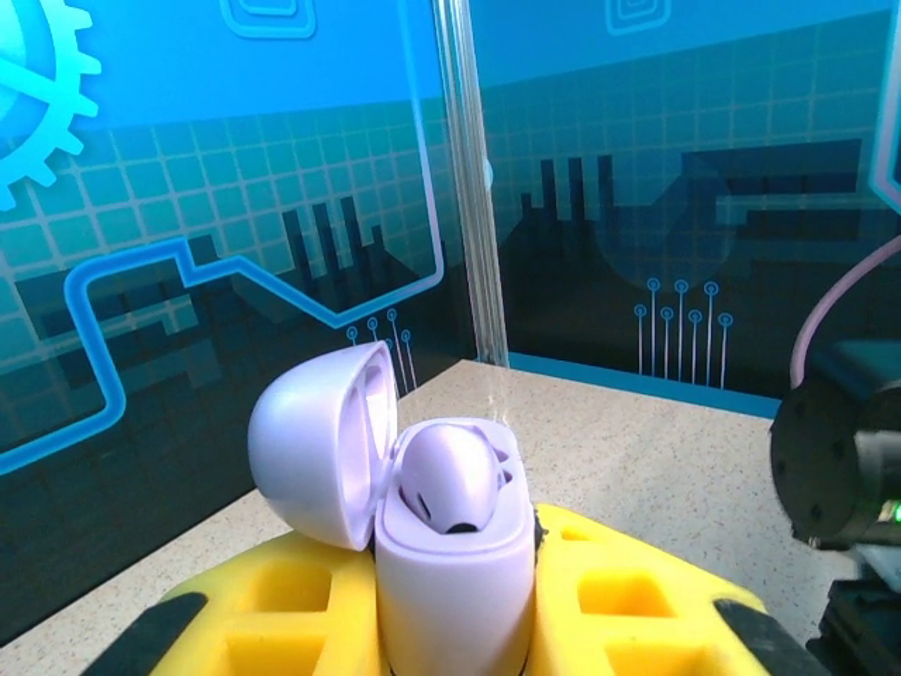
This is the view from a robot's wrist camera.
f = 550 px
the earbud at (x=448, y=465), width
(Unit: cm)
About 1.2 centimeters, judging by the image.

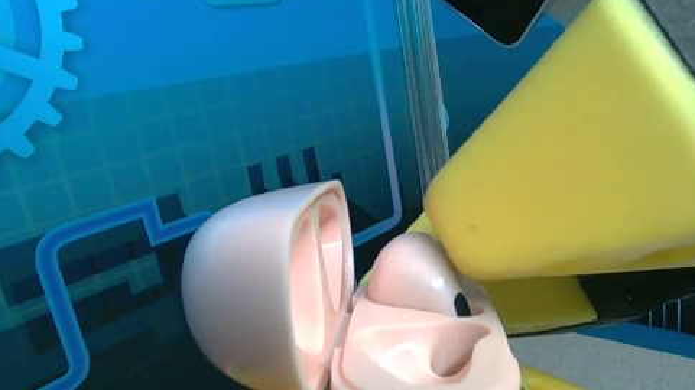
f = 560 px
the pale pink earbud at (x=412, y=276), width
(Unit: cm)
About 1.2 centimeters, judging by the image.

